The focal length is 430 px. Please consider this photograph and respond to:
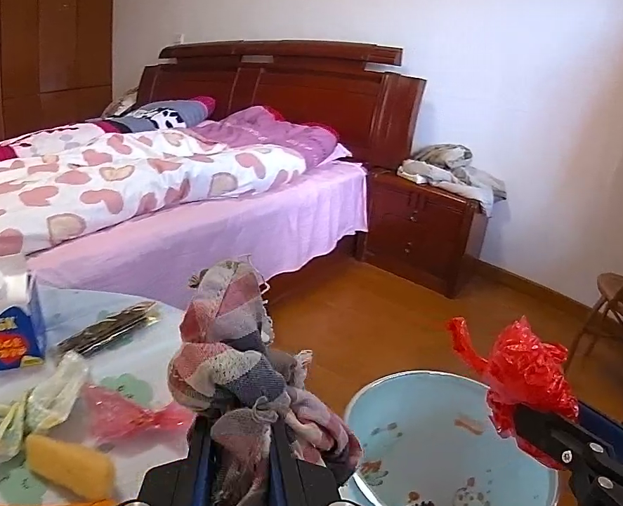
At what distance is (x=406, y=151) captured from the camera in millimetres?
2057

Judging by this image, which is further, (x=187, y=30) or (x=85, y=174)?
(x=187, y=30)

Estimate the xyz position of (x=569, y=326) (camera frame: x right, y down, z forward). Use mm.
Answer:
(1320, 304, 1890)

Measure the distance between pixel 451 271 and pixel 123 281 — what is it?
1.446 m

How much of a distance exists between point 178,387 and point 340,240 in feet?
6.494

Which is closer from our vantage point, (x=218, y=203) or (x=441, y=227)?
(x=218, y=203)

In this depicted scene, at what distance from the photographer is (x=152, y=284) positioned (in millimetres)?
1135

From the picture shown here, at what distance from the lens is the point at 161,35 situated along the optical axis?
304.5 cm

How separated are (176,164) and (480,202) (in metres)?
1.281

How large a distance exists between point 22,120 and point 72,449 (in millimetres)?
3578

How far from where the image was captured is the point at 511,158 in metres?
2.010

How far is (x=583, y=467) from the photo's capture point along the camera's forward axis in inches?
4.96

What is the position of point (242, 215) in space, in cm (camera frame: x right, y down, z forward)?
(-22.0, -12.5, 139.9)

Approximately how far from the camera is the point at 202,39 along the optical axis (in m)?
2.853

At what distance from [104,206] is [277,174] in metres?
0.682

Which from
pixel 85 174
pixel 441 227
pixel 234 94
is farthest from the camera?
pixel 234 94

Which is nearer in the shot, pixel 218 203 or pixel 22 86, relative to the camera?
pixel 218 203

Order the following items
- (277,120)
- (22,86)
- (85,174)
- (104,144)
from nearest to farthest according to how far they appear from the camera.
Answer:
1. (85,174)
2. (104,144)
3. (277,120)
4. (22,86)

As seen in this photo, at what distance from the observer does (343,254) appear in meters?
2.145

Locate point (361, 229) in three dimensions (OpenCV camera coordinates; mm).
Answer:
(246, -120, 2128)

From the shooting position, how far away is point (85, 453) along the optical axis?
248 millimetres

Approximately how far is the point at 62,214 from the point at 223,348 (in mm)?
1062

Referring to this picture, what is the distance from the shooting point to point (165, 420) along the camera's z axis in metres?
0.301
